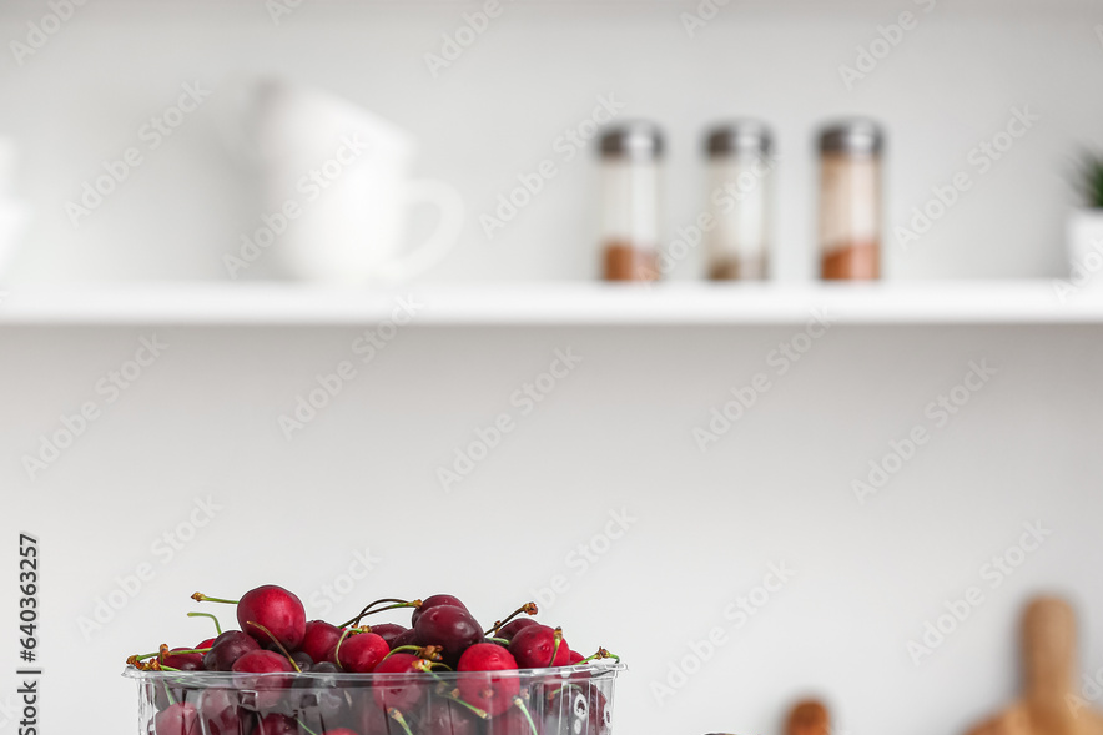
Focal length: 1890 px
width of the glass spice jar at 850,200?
3.6 cm
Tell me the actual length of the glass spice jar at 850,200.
9.1 cm
